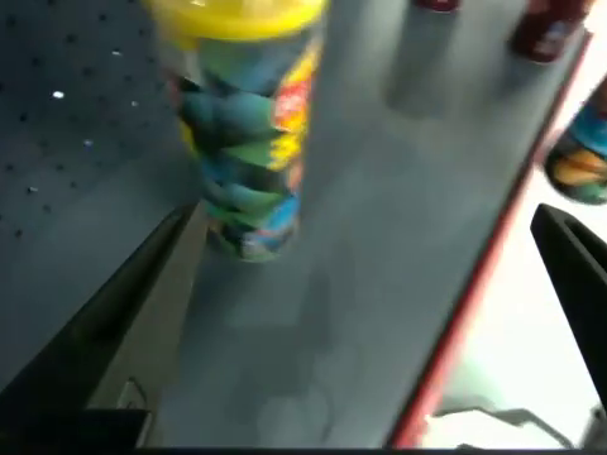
> Need the closer of the surface at [436, 273] and the can near [243, 127] to the camera.
The can near [243, 127].
> the depth at the surface at [444, 34]? Give it in centimeters. Round it.
Roughly 47 centimeters.
> What's the range from the camera to the surface at [381, 173]? Give it in centimeters. Round it.
Roughly 37 centimeters.
> How far from the camera would you say the surface at [175, 412] is? Give it in centimeters. Round it.
Roughly 27 centimeters.
